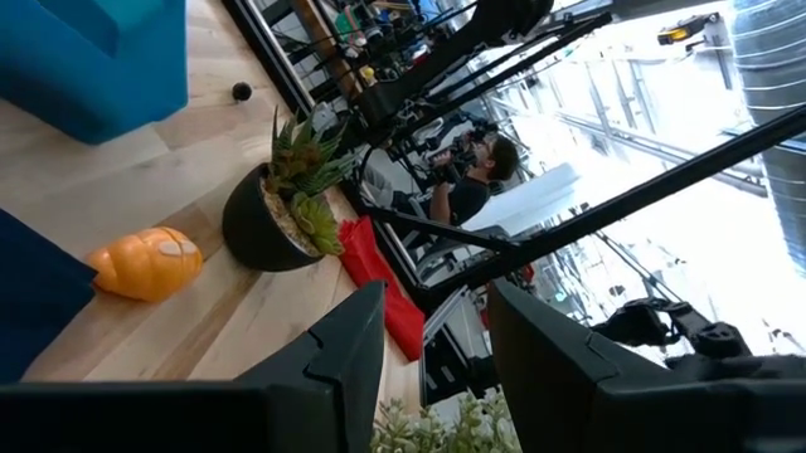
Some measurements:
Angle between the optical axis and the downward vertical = 79 deg
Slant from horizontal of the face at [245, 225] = 73 deg
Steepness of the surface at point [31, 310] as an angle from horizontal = 1 deg
